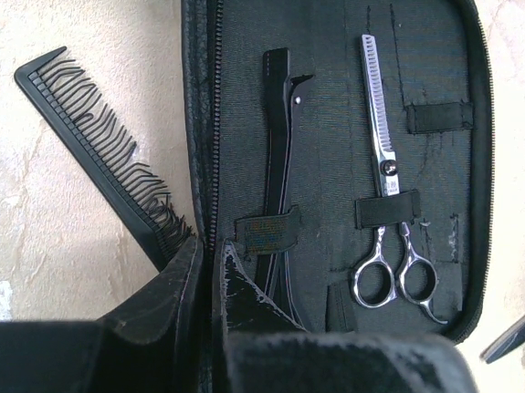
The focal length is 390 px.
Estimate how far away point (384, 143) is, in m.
0.207
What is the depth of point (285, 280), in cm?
17.3
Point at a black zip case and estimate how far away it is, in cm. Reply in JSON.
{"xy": [297, 7], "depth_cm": 18.5}
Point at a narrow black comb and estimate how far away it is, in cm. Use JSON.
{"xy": [62, 93], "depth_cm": 16.2}
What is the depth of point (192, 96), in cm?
14.3
